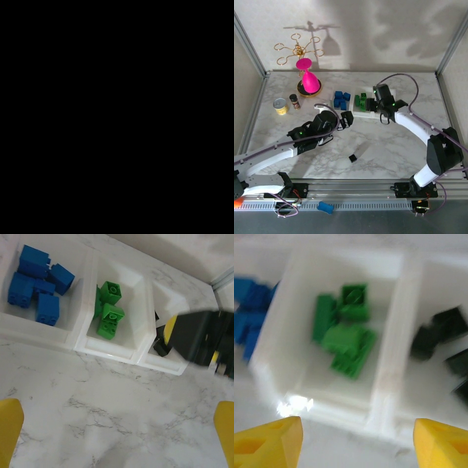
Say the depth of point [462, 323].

8.3 in.

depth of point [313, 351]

10.2 in.

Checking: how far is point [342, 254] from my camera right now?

8.2 in.

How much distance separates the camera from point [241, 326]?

10.3 in.

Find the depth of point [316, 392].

9.7 in.

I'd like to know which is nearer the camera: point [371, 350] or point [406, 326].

Point [406, 326].

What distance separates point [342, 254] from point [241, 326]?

6.3 in.

